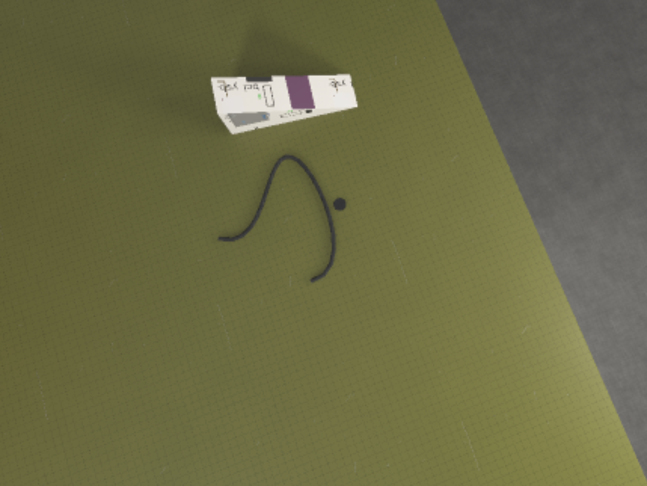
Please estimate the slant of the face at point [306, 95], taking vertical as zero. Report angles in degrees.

67 deg

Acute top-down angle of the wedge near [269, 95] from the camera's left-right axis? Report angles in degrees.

12 deg

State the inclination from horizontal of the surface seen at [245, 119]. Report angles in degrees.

89 deg

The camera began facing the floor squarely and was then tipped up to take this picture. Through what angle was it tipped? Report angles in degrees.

8 deg

